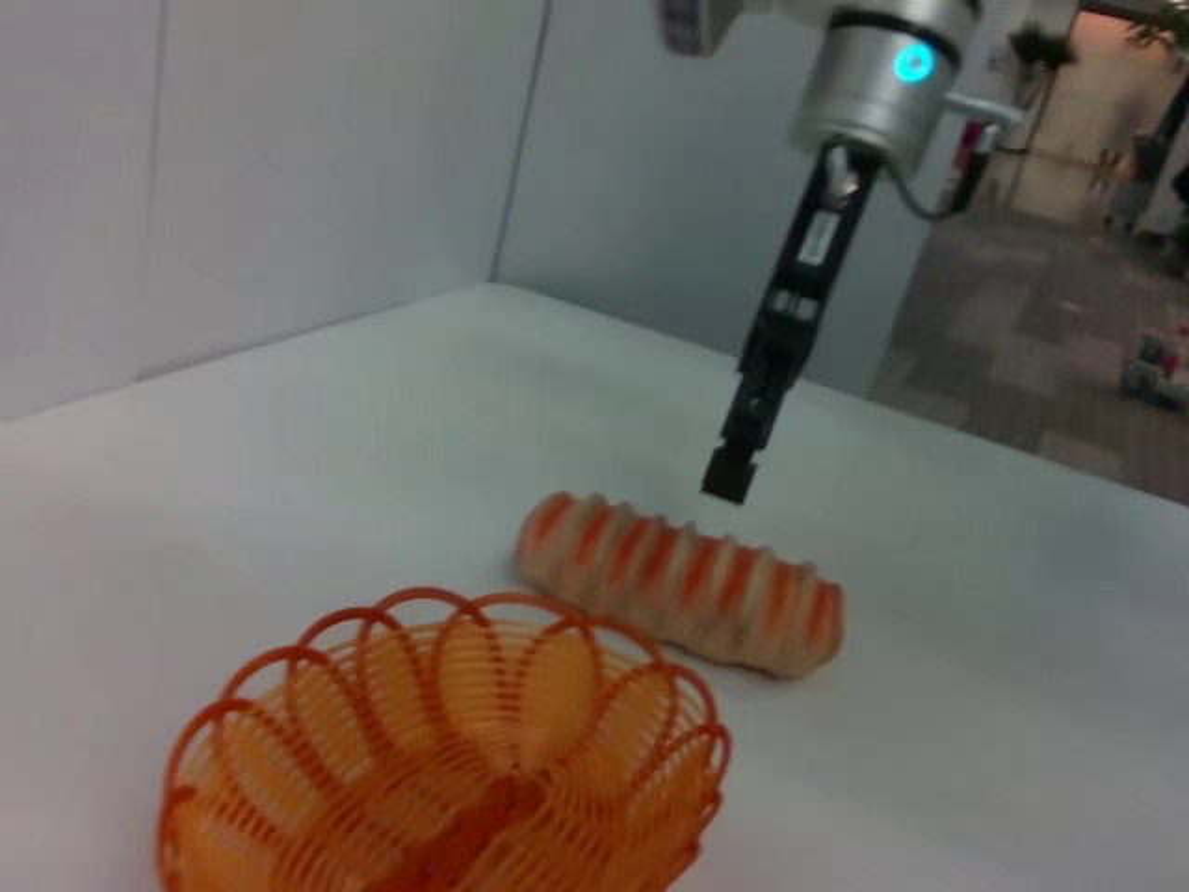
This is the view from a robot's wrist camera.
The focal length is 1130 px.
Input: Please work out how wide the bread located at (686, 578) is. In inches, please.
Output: 1.9 in
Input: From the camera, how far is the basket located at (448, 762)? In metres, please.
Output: 0.342 m
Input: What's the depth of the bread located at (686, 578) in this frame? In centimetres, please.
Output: 44.5 cm
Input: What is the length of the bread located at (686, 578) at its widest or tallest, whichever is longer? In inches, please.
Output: 5.3 in
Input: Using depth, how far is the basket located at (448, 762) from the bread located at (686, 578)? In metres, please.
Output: 0.138 m
